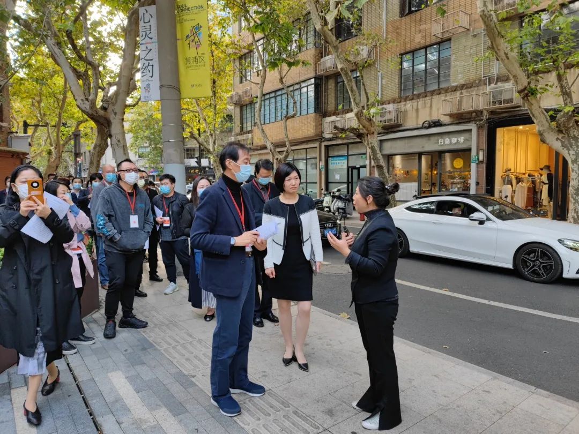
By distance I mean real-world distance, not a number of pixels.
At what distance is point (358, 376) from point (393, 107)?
1700cm

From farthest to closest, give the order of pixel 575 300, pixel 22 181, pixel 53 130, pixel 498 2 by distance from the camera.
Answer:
pixel 53 130 > pixel 498 2 > pixel 575 300 > pixel 22 181

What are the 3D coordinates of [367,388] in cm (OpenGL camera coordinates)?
(66, -146, -335)

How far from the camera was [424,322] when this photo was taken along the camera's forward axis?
5.23 meters

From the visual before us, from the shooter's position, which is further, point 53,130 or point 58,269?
point 53,130

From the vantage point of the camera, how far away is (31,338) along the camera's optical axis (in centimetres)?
294

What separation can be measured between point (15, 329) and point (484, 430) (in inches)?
137

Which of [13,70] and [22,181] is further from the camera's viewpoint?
[13,70]

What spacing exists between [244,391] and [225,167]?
6.07 feet

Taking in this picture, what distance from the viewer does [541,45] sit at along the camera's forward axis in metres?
13.6

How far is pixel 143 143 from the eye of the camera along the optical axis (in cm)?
4450

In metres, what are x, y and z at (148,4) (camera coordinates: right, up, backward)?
(-2.95, 4.46, -8.28)

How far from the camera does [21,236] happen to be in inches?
114

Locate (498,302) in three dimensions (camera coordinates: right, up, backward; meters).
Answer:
(3.18, -1.30, -5.99)

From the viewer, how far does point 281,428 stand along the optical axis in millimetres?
2830

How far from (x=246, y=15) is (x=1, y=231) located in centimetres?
1271

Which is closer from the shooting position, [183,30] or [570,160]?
[183,30]

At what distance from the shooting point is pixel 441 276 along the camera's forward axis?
7695 mm

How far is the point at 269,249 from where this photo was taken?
12.2ft

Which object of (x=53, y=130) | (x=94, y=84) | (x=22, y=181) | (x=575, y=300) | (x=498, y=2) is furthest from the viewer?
(x=53, y=130)

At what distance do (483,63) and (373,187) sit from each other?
1555 cm

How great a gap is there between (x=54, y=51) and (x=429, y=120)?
1417cm

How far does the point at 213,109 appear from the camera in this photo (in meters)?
20.6
